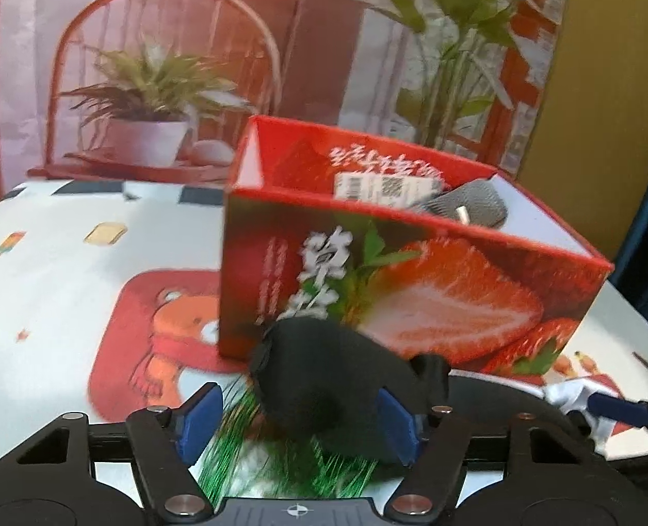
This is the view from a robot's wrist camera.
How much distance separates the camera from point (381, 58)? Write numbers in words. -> five hundred ninety-five millimetres
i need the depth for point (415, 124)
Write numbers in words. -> six hundred sixty-eight millimetres
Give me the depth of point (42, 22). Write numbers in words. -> four hundred thirty-six millimetres
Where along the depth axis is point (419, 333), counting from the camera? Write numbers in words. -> two hundred sixty-seven millimetres
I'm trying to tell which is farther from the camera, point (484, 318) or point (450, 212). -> point (450, 212)
